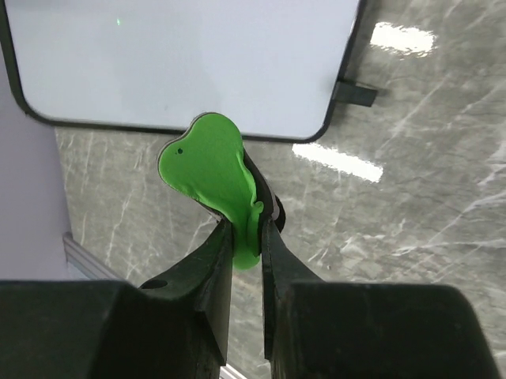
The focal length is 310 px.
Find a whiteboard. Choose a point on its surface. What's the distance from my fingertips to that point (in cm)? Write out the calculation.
Where the fingertips would meet: pixel (248, 226), depth ≈ 14.9 cm
Whiteboard: pixel (148, 63), depth ≈ 21.2 cm
Ahead = object depth − fingertip depth = 21.2 − 14.9 = 6.3 cm
Right of the fingertips ≈ -7.1 cm
Down from the fingertips ≈ -10.4 cm
Straight-line distance = √(ahead² + right² + down²) = √(6.3² + (-7.1)² + (-10.4)²) = 14.1 cm
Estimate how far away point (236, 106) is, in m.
0.23
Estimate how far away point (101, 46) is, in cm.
20.3
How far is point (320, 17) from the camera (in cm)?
20.5
